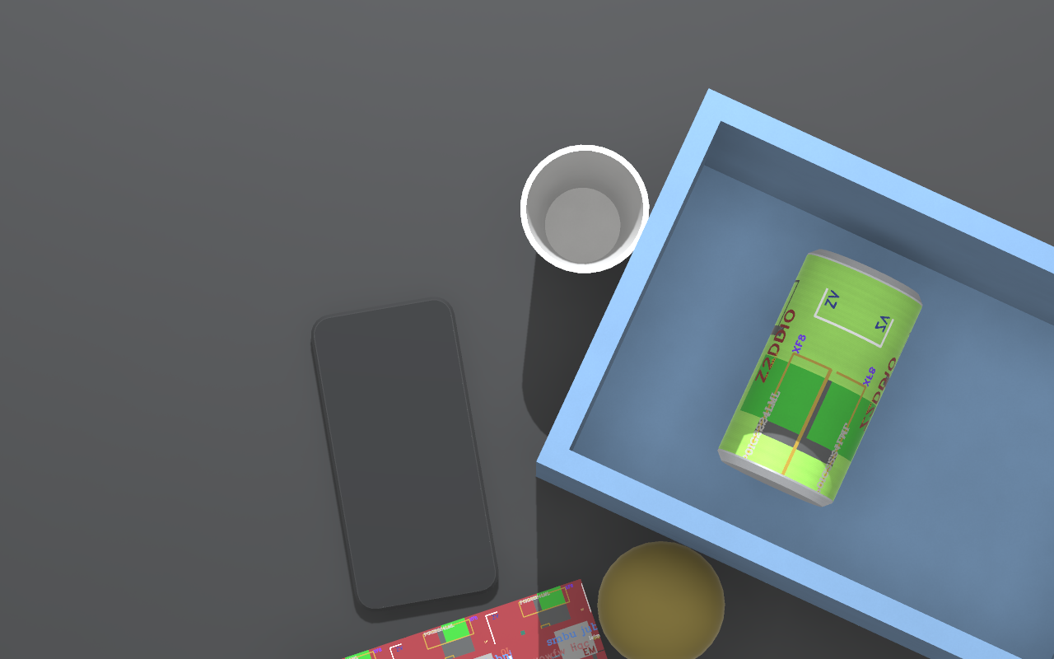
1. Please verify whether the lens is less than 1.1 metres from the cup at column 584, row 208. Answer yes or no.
No.
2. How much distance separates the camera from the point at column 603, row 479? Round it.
2.3 metres.
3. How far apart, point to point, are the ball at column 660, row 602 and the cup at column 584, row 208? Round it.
0.2 metres.
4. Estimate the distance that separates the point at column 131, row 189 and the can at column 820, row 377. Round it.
0.4 metres.
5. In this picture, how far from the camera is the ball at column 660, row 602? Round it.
2.4 metres.
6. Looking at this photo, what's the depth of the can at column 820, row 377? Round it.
2.4 metres.
